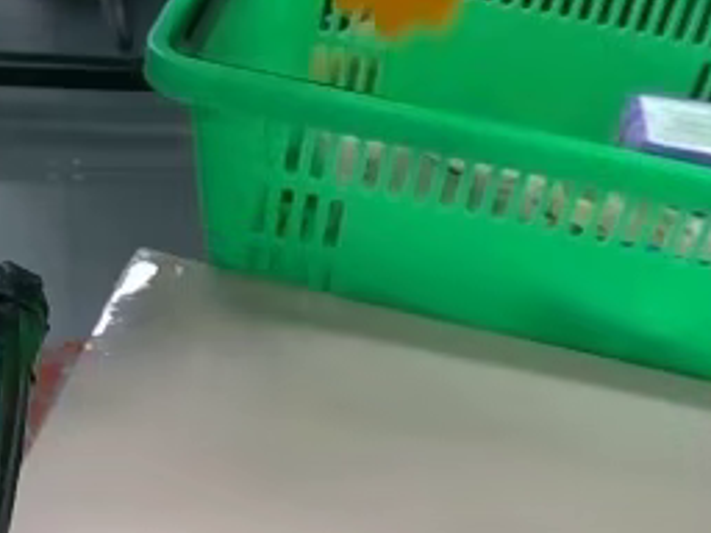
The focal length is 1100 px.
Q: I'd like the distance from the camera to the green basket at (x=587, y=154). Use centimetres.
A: approx. 49.6 cm
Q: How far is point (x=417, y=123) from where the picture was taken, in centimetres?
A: approx. 50.2 cm
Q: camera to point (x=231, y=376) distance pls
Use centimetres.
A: approx. 51.6 cm
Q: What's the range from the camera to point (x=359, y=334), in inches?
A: approx. 21.7 in
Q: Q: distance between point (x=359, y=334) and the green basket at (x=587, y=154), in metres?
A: approx. 0.143 m
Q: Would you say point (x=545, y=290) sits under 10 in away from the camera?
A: no
